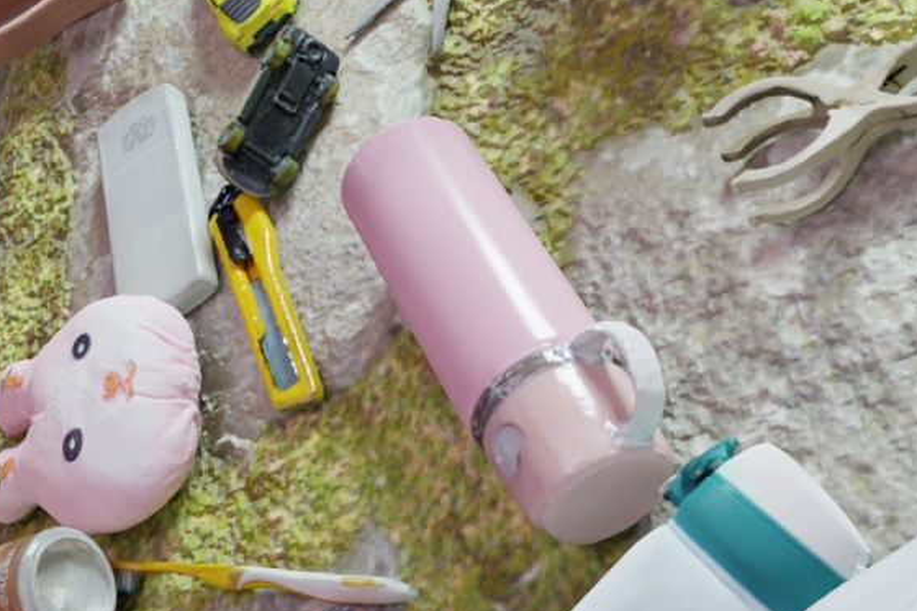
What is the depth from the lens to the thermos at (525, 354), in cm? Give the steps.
Opposite edges: (388, 126), (646, 516)
Physical size across the view ~ 18.8 cm
Apparent size = sqrt((646 - 388)**2 + (516 - 126)**2) = 468 px
Focal length ~ 1500 px
Depth = focal length * physical size / apparent size = 1500 * 18.8 / 468 = 60.3 cm
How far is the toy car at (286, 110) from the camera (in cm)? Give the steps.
Opposite edges: (319, 40), (242, 189)
Physical size across the view ~ 8.6 cm
Apparent size = sqrt((319 - 242)**2 + (189 - 40)**2) = 168 px
Depth = focal length * physical size / apparent size = 1500 * 8.6 / 168 = 76.8 cm
